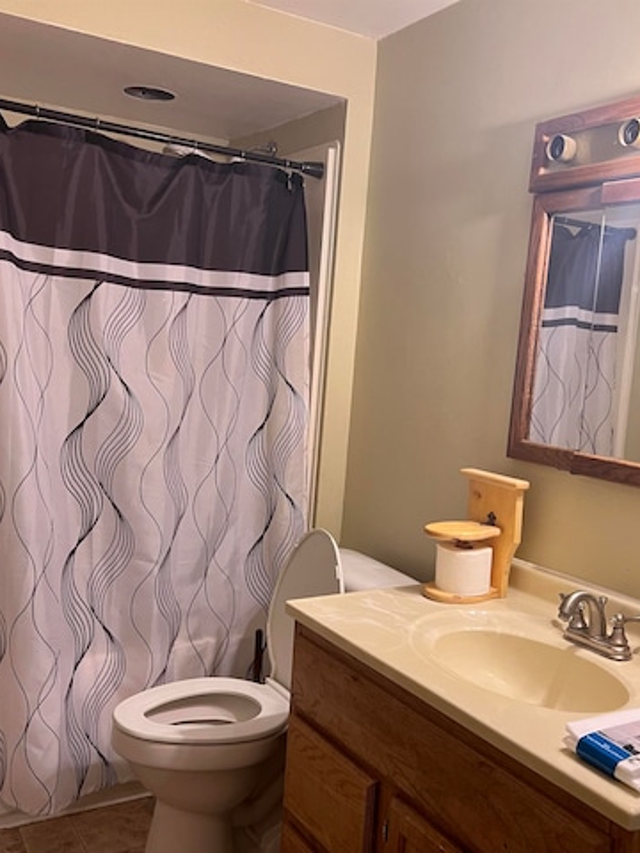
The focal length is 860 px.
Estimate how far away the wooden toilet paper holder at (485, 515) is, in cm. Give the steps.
Endpoints: (475, 468), (475, 603)
Physical span ≈ 29.5 cm
Span in the image = 603 − 468 = 135 px
Depth = focal length × physical span ÷ span in the image = 860 × 29.5 ÷ 135 = 187.9 cm
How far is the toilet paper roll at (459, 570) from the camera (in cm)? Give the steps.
Endpoints: (434, 570), (491, 570)
Physical span ≈ 12.1 cm
Span in the image = 491 − 434 = 57 px
Depth = focal length × physical span ÷ span in the image = 860 × 12.1 ÷ 57 = 182.6 cm
